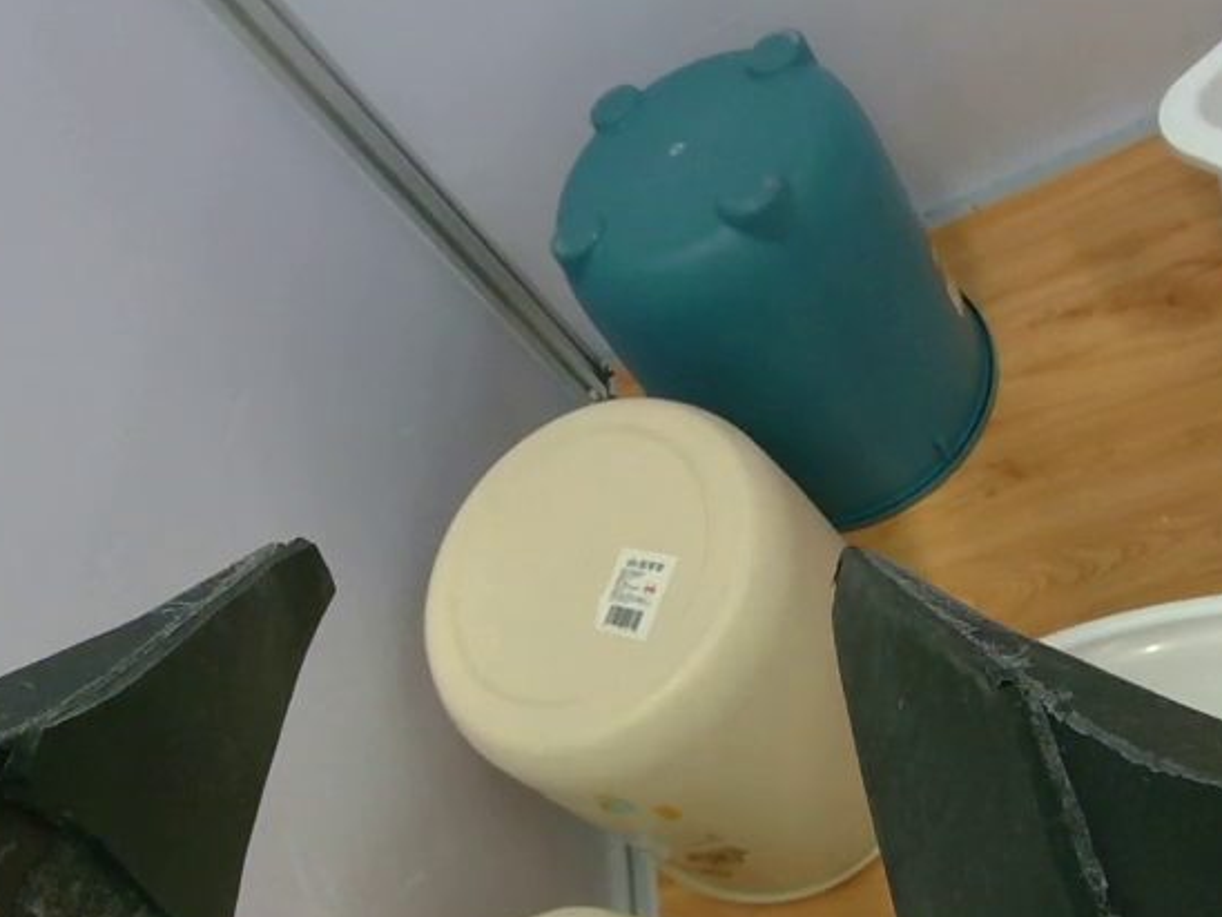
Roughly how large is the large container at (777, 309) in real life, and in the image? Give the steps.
Physical size ~ 32.8 cm
Edges: (654, 85), (893, 511)
Size in the image = sqrt((893 - 654)**2 + (511 - 85)**2) = 488 px
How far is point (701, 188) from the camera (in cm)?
53.5
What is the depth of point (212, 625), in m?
0.109
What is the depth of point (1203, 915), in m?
0.063
